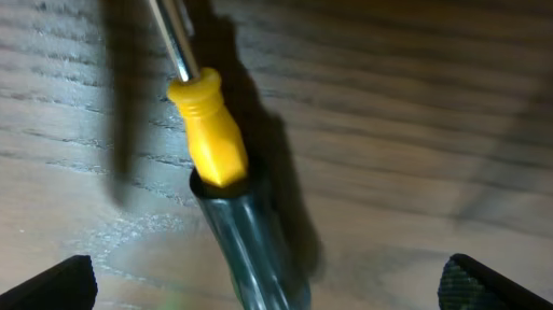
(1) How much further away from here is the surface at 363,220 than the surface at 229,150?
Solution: 35 millimeters
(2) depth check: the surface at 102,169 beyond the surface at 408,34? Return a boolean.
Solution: True
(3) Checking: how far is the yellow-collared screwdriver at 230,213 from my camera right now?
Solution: 79 millimeters
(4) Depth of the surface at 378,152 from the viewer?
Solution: 89 millimeters
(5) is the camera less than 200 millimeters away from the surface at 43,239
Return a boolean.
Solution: True
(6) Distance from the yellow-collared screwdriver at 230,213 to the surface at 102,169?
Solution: 40 millimeters
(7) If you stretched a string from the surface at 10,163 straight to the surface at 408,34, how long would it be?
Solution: 104 millimeters
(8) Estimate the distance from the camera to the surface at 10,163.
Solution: 90 millimeters
